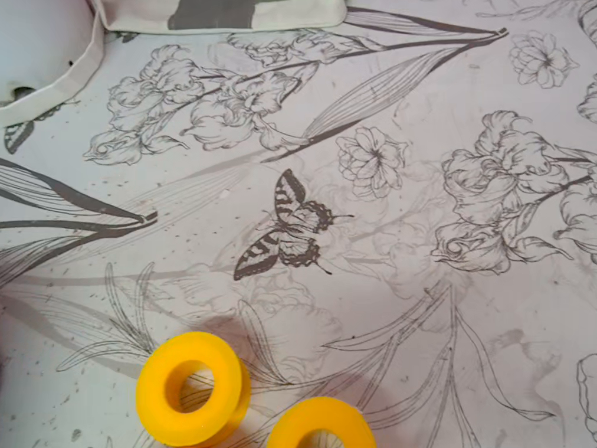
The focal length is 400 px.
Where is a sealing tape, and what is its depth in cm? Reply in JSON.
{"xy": [189, 352], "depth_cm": 22.8}
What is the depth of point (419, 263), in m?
0.27
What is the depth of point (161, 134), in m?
0.33
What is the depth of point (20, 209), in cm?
30.1
